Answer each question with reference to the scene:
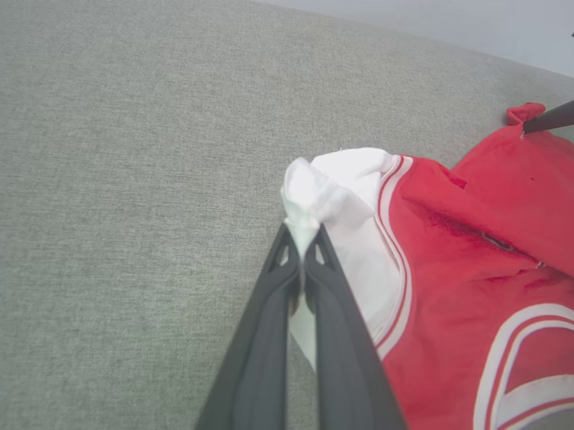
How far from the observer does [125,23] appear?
278 millimetres

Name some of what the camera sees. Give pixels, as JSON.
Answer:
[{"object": "white sleeve", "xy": [350, 191]}]

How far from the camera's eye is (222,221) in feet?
0.61

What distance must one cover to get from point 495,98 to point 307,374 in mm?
354

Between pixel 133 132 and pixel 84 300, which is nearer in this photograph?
pixel 84 300

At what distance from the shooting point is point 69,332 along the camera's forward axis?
0.496 ft

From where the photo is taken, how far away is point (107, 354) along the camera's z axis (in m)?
0.15

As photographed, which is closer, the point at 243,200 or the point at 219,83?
the point at 243,200

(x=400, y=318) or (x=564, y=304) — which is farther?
(x=564, y=304)

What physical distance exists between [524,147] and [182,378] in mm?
339

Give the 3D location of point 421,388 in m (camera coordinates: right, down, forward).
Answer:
(0.072, 0.094, 0.154)

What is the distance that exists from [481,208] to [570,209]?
0.12 metres

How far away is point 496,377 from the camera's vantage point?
160 millimetres

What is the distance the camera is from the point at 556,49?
0.58 meters

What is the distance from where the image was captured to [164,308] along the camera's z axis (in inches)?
6.38

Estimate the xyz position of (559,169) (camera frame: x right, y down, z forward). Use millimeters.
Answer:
(266, -44, 256)

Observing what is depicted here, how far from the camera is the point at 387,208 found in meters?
0.19

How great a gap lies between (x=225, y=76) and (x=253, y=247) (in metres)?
0.16
